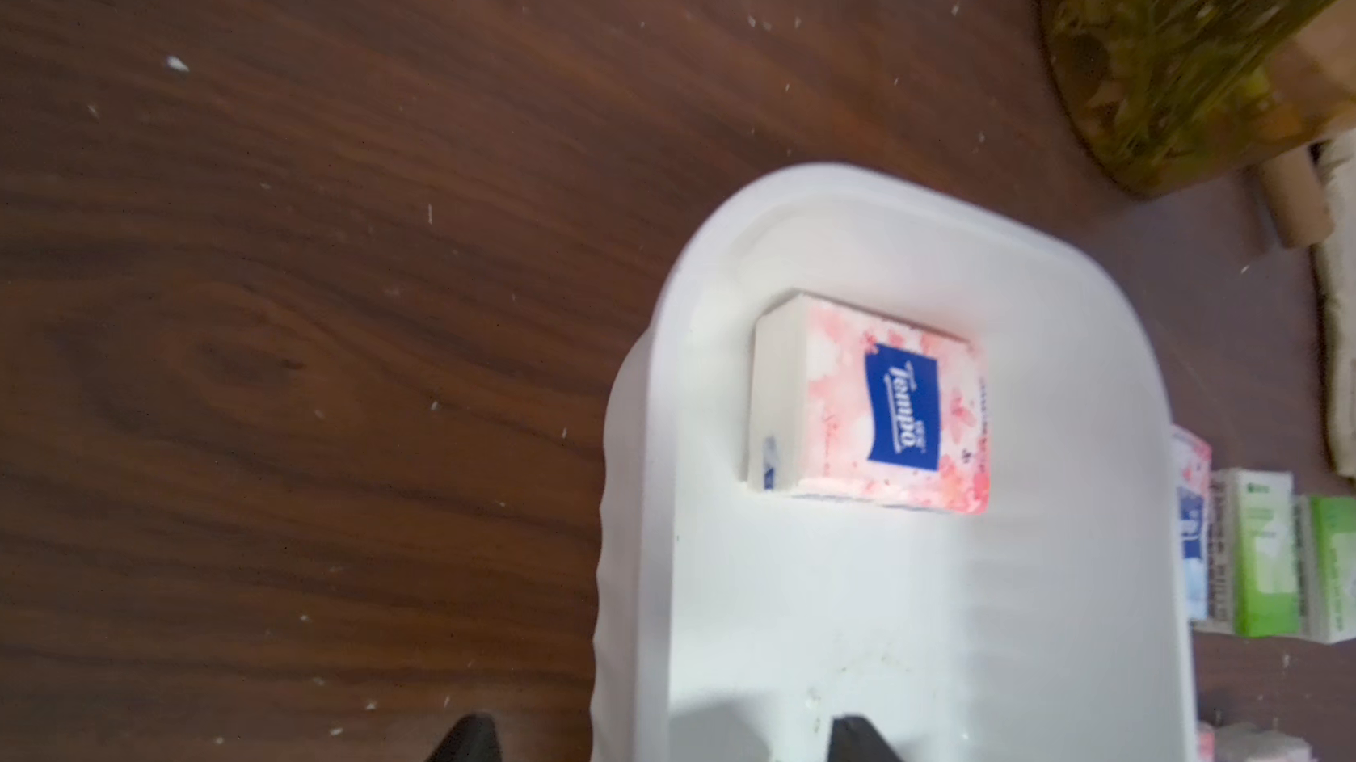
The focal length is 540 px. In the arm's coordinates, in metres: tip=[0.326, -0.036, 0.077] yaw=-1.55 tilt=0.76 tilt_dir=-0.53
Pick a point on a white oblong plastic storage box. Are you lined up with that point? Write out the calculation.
White oblong plastic storage box: at (997, 631)
Going straight down, the gripper lands at: (581, 654)
Error right in the picture ≈ 0.151 m
Error up in the picture ≈ -0.005 m (as if seen from straight overhead; perspective puts the point's pixel above the landing spot)
Picture right, in the arm's axes = (cos(yaw), sin(yaw)) = (cos(-1.55), sin(-1.55)) = (0.021, -1.000)
Picture up, in the arm's axes = (-sin(yaw), cos(yaw)) = (1.000, 0.021)
Move = error right * picture right + error up * picture up = 0.151 * (0.021, -1.000) + (-0.005) * (1.000, 0.021) = (-0.002, -0.151) m
New position = tip + move = (0.326, -0.036) + (-0.002, -0.151) = (0.324, -0.187) m
Distance to move = sqrt((-0.002)^2 + (-0.151)^2) = 0.151 m
Lined up (within 0.02 m)? 0.151 >= 0.02, so no
